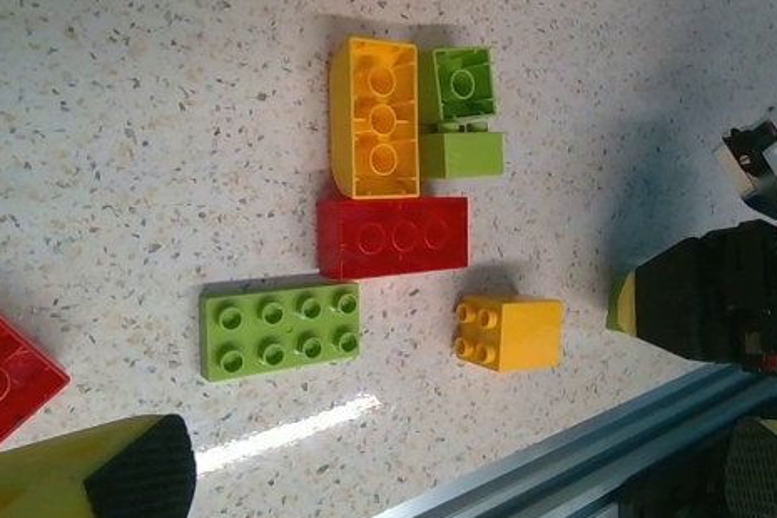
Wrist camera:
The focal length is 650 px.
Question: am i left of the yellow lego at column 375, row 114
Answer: no

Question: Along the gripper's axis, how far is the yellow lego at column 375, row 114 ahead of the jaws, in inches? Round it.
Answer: approx. 8 in

